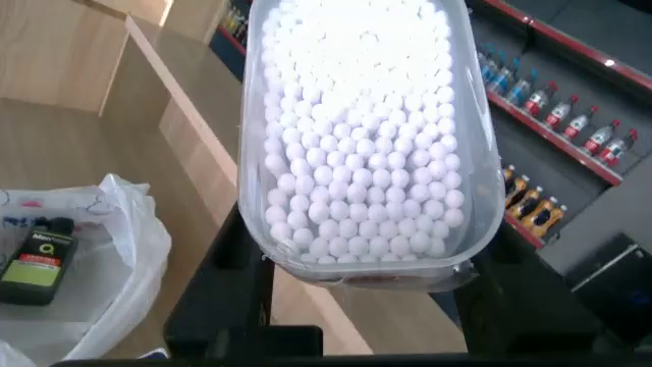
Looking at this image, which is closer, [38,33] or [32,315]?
[32,315]

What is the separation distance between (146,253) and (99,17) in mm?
536

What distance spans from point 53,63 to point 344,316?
0.802 m

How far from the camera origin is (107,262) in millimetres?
533

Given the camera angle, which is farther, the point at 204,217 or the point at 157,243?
the point at 204,217

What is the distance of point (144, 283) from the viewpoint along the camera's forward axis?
0.505m

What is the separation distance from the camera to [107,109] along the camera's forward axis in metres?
0.824

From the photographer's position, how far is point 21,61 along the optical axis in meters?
0.674

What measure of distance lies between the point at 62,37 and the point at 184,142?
317mm

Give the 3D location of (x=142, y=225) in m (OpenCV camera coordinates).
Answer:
(-0.278, 0.065, 0.501)

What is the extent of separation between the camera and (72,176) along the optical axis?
0.625 m

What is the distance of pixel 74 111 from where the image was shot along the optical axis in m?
0.765

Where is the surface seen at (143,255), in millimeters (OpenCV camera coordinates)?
(-275, 110, 499)

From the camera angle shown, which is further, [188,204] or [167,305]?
[188,204]

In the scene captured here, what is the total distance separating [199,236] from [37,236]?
0.270m

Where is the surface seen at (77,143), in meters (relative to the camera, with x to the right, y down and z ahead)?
(-0.524, -0.084, 0.698)

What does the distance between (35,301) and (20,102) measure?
0.474 metres

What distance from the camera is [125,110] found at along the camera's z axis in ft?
2.810

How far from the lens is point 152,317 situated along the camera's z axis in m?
0.517

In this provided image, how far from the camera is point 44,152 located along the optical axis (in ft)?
2.065

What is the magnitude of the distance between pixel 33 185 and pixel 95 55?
340mm
